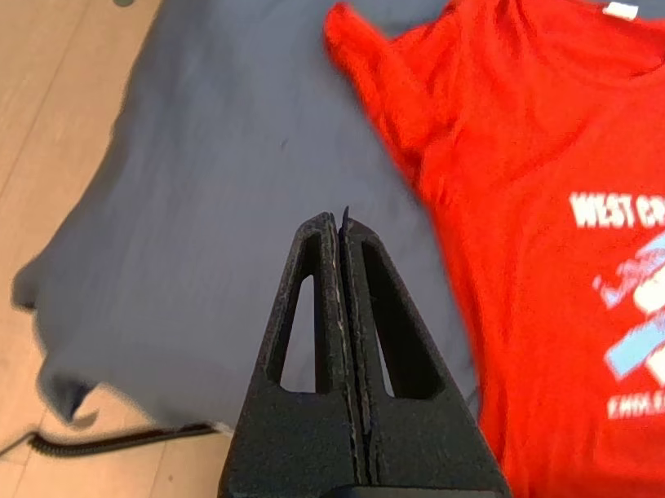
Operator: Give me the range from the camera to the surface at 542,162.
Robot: 44.4 centimeters
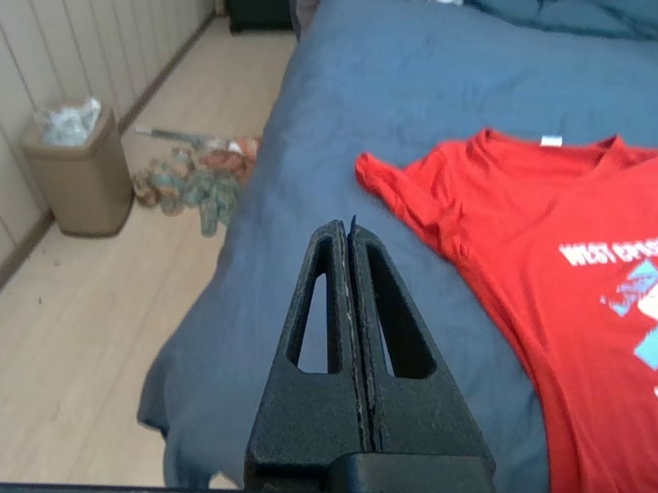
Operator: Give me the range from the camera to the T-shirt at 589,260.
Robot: 49.2 centimeters
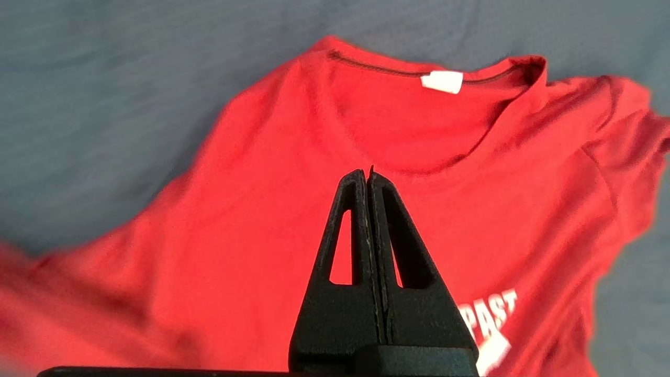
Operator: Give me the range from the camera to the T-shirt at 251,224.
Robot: 19.2 centimeters
